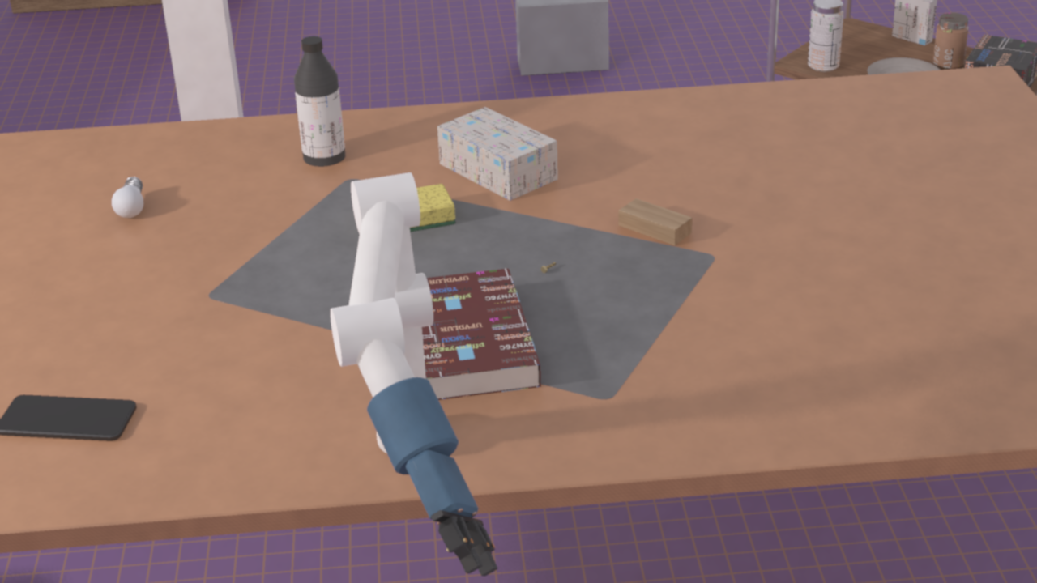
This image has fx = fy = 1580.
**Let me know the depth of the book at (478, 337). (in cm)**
187

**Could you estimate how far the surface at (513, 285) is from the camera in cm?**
197

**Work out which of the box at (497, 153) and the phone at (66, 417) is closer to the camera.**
phone

